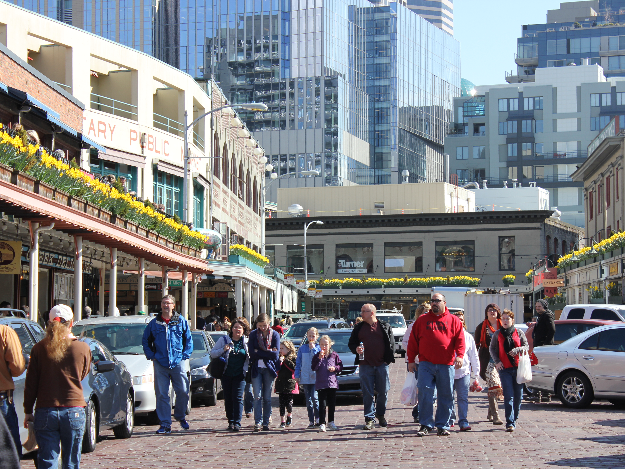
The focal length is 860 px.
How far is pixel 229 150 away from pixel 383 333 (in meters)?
37.9

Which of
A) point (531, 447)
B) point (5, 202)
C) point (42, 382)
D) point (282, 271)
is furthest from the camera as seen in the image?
point (282, 271)

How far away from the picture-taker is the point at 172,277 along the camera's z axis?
34515mm

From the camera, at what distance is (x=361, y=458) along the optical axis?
9.99 m

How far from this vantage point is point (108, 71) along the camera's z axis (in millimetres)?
36586

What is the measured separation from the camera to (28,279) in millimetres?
25629

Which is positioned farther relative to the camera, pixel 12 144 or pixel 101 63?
pixel 101 63

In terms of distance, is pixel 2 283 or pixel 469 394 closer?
pixel 469 394

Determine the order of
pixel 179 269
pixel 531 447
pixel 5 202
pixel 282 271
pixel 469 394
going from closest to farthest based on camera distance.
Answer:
pixel 531 447, pixel 5 202, pixel 469 394, pixel 179 269, pixel 282 271

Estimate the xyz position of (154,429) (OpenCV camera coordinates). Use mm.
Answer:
(-2491, 3089, 13573)

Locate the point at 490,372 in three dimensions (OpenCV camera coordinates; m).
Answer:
(2.61, 2.02, 12.51)

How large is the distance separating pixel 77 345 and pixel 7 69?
16301 millimetres

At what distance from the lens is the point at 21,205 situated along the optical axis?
15.2 m

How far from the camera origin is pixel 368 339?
12.6 m

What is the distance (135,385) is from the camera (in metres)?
13.7

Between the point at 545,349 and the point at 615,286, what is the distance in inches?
822

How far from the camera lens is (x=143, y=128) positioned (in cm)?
3581

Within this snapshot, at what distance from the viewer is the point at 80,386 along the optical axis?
793 cm

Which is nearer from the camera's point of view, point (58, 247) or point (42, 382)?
point (42, 382)

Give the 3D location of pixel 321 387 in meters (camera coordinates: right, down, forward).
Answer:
(0.14, 2.27, 12.69)

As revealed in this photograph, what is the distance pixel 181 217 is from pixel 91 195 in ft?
64.2

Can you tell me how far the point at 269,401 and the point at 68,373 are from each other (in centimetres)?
555

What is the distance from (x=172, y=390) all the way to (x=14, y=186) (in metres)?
4.48
